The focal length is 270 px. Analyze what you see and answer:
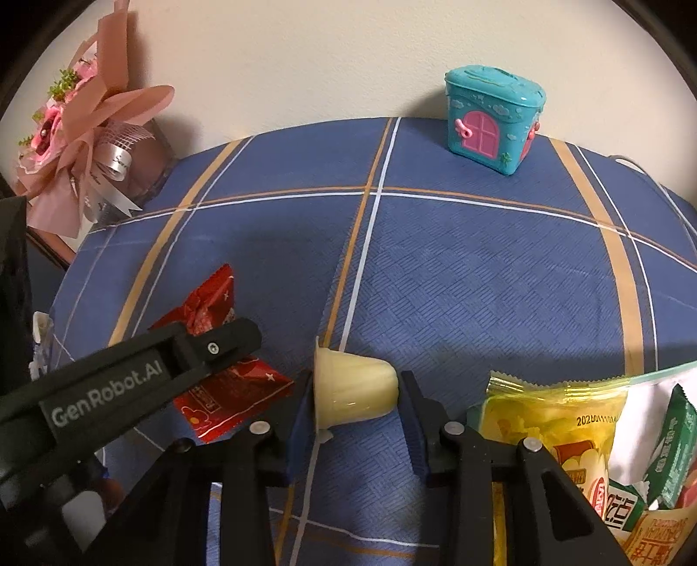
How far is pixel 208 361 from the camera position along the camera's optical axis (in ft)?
0.307

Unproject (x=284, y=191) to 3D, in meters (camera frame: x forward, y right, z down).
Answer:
(0.220, -0.061, -0.104)

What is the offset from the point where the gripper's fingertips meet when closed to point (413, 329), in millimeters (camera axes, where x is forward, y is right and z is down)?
(14, 32, -24)

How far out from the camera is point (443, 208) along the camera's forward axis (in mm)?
178

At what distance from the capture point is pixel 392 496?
0.107 metres

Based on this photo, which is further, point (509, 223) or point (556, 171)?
point (556, 171)

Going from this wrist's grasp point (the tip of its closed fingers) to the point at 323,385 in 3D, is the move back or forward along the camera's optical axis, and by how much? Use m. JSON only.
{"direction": "back", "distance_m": 0.030}

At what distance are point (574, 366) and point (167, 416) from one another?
0.871 feet

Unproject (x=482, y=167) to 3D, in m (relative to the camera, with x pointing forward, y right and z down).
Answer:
(0.196, 0.116, -0.124)

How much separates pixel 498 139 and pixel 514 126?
0.021m

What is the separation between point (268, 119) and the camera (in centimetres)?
28.7

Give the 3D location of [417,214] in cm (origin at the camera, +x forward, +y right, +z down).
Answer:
(17.9, 4.6, -6.6)

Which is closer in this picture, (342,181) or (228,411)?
(228,411)

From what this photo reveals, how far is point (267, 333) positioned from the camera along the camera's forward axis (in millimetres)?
158

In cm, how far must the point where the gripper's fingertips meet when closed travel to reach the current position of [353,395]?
2.7

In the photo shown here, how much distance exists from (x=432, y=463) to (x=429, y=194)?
0.601 feet

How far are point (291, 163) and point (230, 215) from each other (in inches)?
3.27

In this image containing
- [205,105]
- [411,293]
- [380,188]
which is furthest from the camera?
[205,105]

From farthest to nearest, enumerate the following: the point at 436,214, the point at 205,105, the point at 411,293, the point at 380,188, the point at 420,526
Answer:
the point at 205,105 > the point at 380,188 > the point at 436,214 > the point at 411,293 > the point at 420,526

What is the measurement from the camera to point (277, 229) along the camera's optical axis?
0.198 meters

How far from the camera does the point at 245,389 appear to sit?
0.352 feet

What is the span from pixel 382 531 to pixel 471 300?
0.136 m

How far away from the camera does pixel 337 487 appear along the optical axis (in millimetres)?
113

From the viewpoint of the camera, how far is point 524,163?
194 mm

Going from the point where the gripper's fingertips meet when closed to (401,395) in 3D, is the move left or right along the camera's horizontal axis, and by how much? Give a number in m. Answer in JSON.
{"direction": "right", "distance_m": 0.019}

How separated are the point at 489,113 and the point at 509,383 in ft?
0.641
